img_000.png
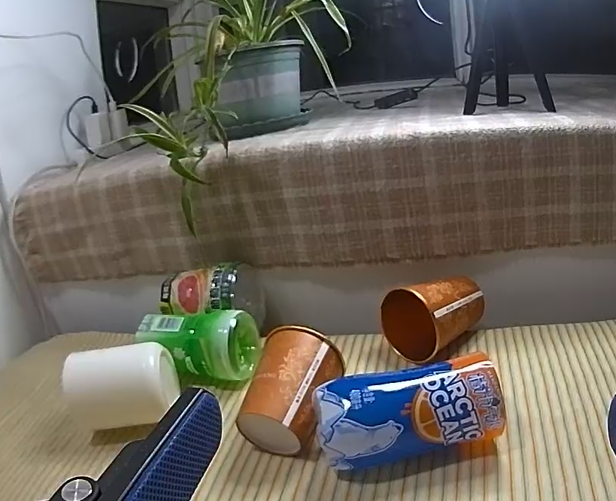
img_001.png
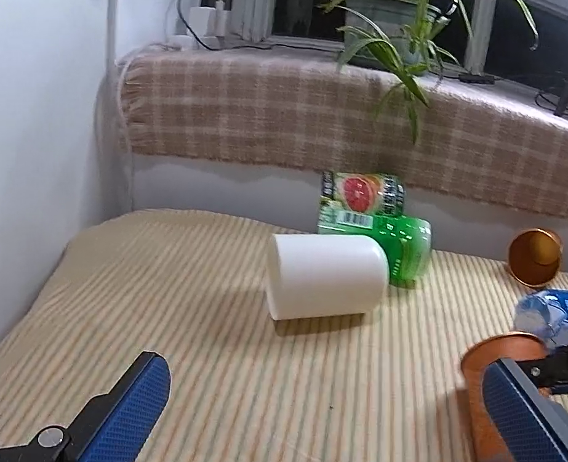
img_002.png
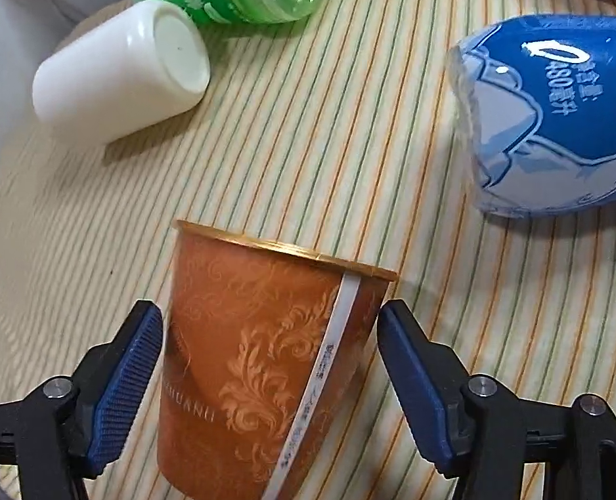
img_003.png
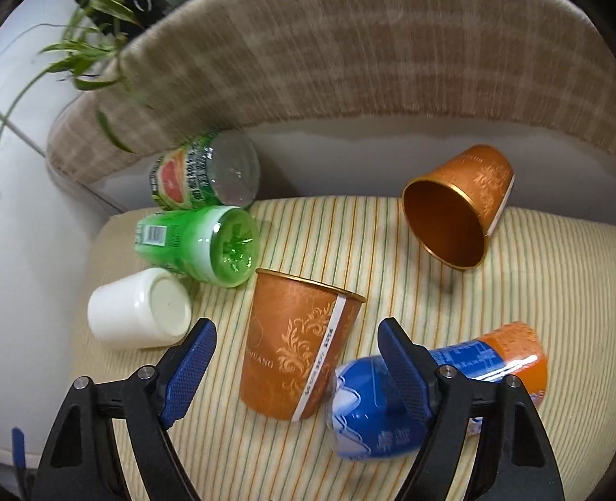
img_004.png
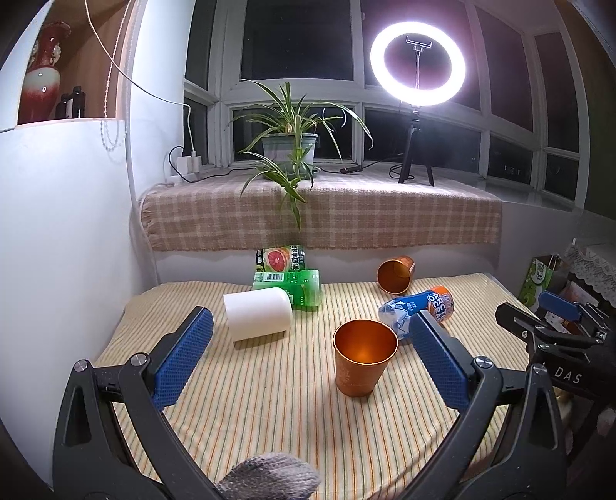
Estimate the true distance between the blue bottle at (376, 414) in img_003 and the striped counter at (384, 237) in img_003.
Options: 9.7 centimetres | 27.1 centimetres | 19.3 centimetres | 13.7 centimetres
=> 13.7 centimetres
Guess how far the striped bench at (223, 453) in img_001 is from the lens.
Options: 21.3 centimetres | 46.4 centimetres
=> 21.3 centimetres
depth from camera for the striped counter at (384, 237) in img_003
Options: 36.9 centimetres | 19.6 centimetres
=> 19.6 centimetres
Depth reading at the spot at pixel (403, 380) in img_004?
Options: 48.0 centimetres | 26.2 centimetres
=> 26.2 centimetres
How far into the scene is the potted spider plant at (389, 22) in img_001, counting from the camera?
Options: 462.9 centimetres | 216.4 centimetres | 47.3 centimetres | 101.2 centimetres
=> 47.3 centimetres
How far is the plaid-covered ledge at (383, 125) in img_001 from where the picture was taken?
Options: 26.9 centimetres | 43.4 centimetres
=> 43.4 centimetres
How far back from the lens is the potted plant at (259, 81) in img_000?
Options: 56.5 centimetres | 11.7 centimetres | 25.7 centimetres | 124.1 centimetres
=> 56.5 centimetres
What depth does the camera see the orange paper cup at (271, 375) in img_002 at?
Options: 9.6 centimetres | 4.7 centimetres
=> 9.6 centimetres
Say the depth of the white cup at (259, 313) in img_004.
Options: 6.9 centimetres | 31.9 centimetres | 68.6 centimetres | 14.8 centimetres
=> 31.9 centimetres
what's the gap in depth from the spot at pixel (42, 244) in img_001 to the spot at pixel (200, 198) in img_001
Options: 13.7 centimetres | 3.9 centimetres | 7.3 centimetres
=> 13.7 centimetres
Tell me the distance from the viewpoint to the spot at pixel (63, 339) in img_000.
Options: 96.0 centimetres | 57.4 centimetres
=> 57.4 centimetres
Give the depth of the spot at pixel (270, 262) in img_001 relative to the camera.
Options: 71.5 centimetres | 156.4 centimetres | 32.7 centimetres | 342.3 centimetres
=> 32.7 centimetres
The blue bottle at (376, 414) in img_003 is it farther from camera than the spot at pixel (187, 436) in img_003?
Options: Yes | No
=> No
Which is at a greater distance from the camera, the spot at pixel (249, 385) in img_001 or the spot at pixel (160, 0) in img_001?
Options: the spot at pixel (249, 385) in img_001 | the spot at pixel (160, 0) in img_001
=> the spot at pixel (160, 0) in img_001
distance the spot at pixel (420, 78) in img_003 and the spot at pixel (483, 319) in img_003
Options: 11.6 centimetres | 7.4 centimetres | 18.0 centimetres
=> 18.0 centimetres
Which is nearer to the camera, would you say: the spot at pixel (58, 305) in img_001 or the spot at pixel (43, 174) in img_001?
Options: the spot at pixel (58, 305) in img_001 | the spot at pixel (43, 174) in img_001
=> the spot at pixel (58, 305) in img_001
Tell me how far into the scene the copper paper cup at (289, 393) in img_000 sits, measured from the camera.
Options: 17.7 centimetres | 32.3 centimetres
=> 32.3 centimetres
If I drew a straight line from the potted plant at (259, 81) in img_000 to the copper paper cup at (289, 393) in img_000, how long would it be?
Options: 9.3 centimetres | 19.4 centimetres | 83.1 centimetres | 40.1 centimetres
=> 40.1 centimetres
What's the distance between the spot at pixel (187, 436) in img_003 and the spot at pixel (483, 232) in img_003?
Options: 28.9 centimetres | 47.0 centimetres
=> 28.9 centimetres
